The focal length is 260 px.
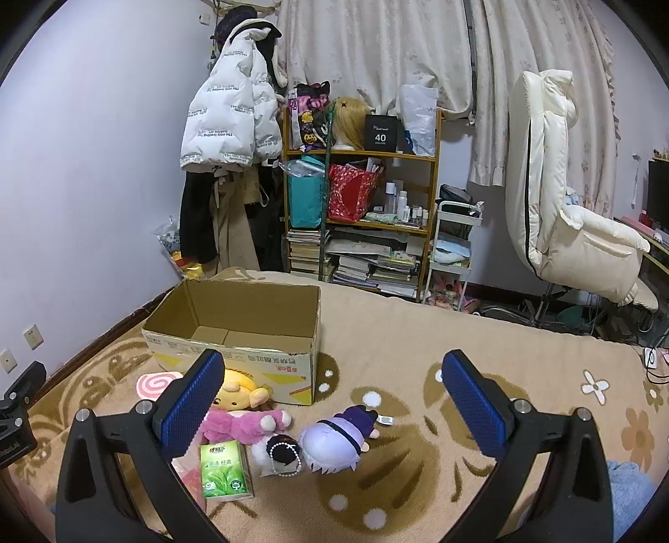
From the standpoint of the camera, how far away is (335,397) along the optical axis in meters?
0.345

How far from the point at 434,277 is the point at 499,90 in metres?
1.006

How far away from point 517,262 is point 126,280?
6.858 ft

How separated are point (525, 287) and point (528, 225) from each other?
0.841 m

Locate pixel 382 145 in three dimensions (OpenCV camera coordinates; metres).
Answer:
(0.206, -0.560, 0.983)

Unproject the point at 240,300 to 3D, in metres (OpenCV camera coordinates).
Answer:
(-0.157, 0.039, 0.414)

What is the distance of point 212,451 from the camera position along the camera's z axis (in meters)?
0.228

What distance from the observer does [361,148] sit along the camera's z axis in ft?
3.483

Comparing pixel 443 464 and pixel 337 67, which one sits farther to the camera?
pixel 337 67

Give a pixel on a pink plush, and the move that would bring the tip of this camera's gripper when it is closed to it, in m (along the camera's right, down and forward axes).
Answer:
(247, 421), offset (-0.095, 0.122, 0.110)

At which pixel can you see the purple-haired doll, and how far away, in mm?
(335, 444), 240 mm

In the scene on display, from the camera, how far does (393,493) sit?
21.3 cm

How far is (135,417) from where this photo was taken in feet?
0.175

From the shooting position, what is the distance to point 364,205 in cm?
113.5

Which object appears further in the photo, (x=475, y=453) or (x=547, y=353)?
(x=547, y=353)

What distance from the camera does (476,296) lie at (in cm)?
135.9

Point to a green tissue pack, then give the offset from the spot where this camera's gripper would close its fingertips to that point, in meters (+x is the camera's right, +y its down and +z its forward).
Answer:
(225, 470), offset (-0.120, 0.177, 0.077)

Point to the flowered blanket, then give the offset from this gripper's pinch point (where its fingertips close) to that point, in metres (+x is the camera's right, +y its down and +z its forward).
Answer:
[419, 333], offset (0.166, 0.075, 0.350)

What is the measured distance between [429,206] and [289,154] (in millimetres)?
682

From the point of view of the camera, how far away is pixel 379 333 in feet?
1.572

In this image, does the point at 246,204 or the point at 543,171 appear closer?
the point at 543,171

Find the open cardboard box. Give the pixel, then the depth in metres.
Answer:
(233, 354), 0.279 metres
